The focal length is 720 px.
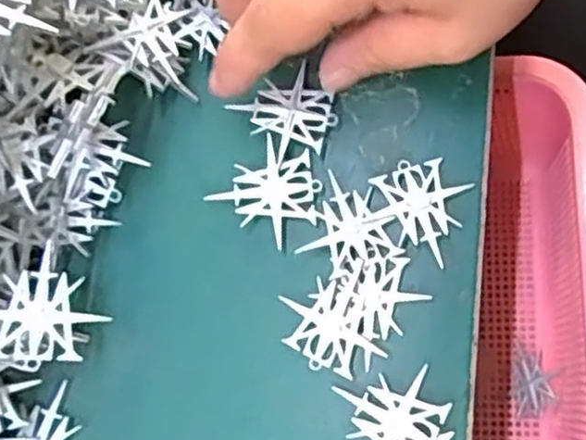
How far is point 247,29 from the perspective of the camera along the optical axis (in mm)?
232

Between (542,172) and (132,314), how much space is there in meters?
0.233

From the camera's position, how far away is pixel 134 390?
27.8cm

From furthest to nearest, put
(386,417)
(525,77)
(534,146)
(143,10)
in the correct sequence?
(534,146) → (525,77) → (143,10) → (386,417)

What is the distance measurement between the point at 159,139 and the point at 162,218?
0.031 metres

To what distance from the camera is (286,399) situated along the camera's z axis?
26.2 cm

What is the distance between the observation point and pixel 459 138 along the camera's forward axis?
26.6cm

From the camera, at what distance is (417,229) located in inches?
10.07

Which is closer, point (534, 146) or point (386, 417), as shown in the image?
point (386, 417)

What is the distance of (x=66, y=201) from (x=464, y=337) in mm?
151

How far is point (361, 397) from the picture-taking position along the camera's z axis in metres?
0.253

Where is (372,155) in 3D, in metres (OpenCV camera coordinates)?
(0.031, -0.025, 0.270)

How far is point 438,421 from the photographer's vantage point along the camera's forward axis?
9.57 inches

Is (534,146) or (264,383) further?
(534,146)

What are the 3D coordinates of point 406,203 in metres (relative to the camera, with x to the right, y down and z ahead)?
(0.042, -0.006, 0.258)

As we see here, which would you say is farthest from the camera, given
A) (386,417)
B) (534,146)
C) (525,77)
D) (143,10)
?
(534,146)

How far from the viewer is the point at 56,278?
260 millimetres

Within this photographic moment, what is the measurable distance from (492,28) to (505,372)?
0.734ft

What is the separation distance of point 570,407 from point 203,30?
9.95 inches

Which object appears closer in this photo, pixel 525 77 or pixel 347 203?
pixel 347 203

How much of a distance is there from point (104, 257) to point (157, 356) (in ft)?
0.139

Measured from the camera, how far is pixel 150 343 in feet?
0.918

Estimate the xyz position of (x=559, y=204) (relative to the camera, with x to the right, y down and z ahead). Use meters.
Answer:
(0.148, -0.008, 0.381)
